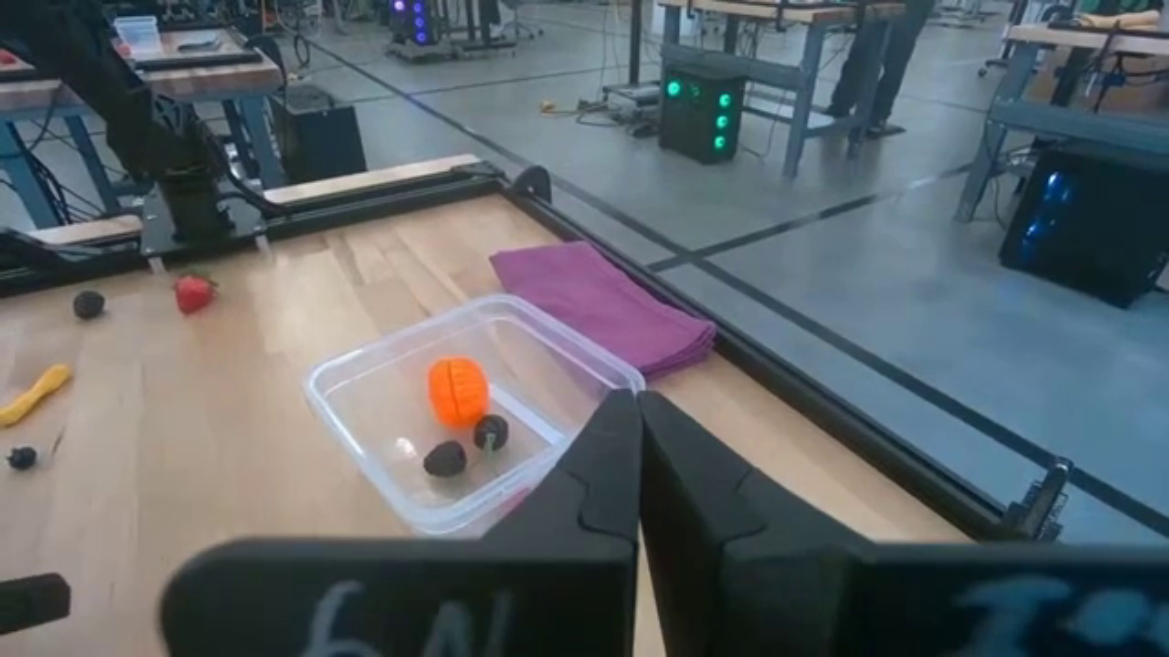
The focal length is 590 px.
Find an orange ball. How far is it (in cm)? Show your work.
Position in the image: (461, 398)
Edge pixels: (458, 358), (458, 427)
Size in pixels = 427 - 358 = 69 px
Real size ≈ 4.9 cm
Distance from the camera = focal length * real size / size in pixels = 590 * 4.9 / 69 = 41.9 cm
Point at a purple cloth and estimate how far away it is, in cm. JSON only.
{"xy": [561, 276], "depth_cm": 60.1}
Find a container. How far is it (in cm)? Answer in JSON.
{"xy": [554, 373], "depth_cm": 47.0}
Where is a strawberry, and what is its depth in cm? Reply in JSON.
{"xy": [192, 285], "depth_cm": 57.4}
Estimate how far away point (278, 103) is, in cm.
238.4
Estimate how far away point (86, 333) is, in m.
0.548
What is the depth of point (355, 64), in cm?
554.0
